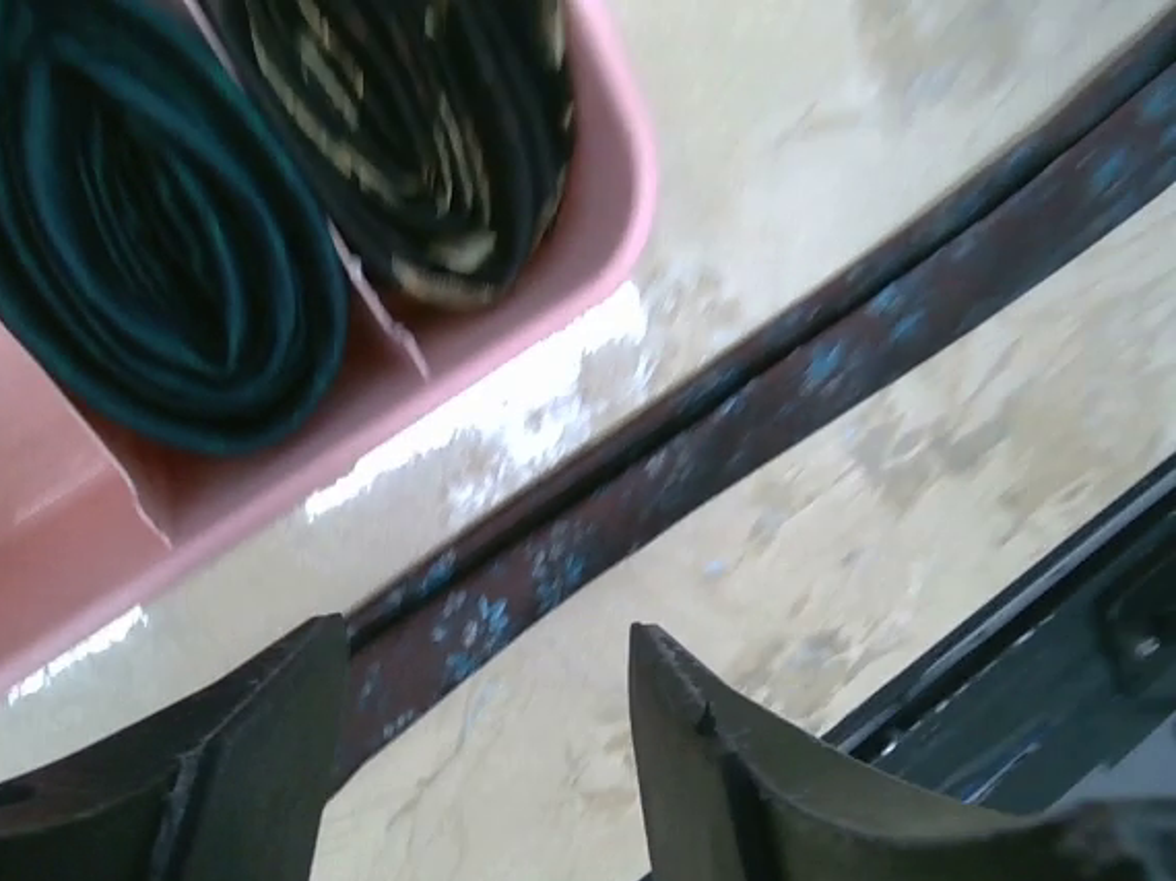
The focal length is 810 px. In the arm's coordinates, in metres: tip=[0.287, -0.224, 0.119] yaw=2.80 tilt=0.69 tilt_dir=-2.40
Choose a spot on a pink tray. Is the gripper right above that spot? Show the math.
Pink tray: at (17, 520)
Going straight down, the gripper lands at: (368, 501)
Gap right in the image ≈ -0.092 m
Gap up in the image ≈ 0.003 m
Image right, in the arm's axes = (cos(yaw), sin(yaw)) = (cos(2.80), sin(2.80)) = (-0.942, 0.335)
Image up, in the arm's axes = (-sin(yaw), cos(yaw)) = (-0.335, -0.942)
Move = gap right × image right + gap up × image up = -0.092 × (-0.942, 0.335) + 0.003 × (-0.335, -0.942) = (0.086, -0.034) m
Goal = tip + move = (0.287, -0.224) + (0.086, -0.034) = (0.373, -0.258) m
Length of the move = √(0.086² + (-0.034)²) = 0.092 m
Lined up (within 0.02 m)? 0.092 ≥ 0.02, so no
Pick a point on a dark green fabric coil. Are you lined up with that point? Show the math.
Dark green fabric coil: at (137, 225)
Going straight down, the gripper lands at: (368, 501)
Gap right in the image ≈ -0.054 m
Gap up in the image ≈ 0.073 m
Image right, in the arm's axes = (cos(yaw), sin(yaw)) = (cos(2.80), sin(2.80)) = (-0.942, 0.335)
Image up, in the arm's axes = (-sin(yaw), cos(yaw)) = (-0.335, -0.942)
Move = gap right × image right + gap up × image up = -0.054 × (-0.942, 0.335) + 0.073 × (-0.335, -0.942) = (0.026, -0.087) m
Goal = tip + move = (0.287, -0.224) + (0.026, -0.087) = (0.313, -0.311) m
Length of the move = √(0.026² + (-0.087)²) = 0.091 m
Lined up (within 0.02 m)? 0.091 ≥ 0.02, so no
